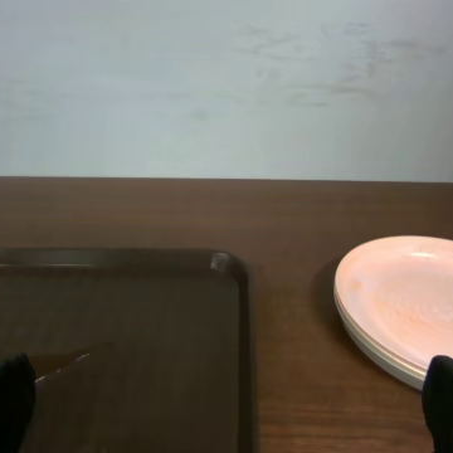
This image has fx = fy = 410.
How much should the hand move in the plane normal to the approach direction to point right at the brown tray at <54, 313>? 6.1 in left and 5.9 in down
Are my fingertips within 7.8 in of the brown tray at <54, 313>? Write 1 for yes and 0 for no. 0
